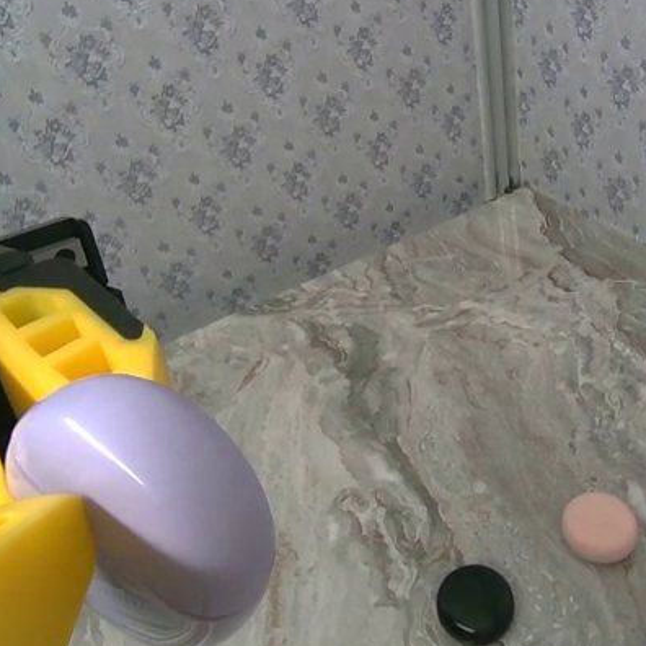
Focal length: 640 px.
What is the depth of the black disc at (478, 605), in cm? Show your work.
Real size ≈ 4.8 cm
Opposite edges: (436, 605), (514, 605)
Size in the image = 514 − 436 = 78 px
Depth = focal length × real size ÷ size in the image = 640 × 4.8 ÷ 78 = 39.4 cm
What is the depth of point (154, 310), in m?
0.758
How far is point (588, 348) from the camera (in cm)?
59.5
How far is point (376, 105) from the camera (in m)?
0.790
